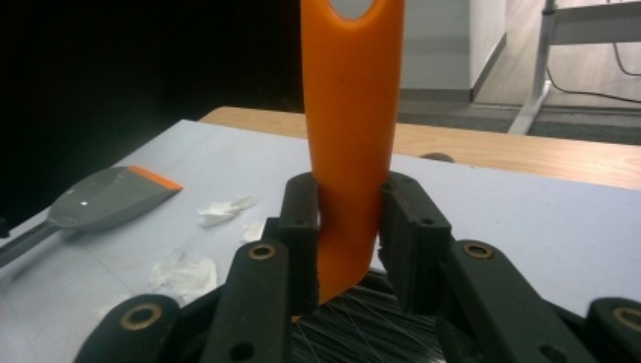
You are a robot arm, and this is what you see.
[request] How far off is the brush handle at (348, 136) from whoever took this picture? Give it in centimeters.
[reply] Approximately 9 centimeters
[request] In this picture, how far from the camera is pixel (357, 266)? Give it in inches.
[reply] Approximately 5 inches
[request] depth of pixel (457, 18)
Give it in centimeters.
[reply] Approximately 146 centimeters
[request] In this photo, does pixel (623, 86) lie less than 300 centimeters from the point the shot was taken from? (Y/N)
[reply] Y
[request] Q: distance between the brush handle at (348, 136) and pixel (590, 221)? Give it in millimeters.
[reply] Approximately 286 millimeters
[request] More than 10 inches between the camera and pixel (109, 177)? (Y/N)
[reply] Y
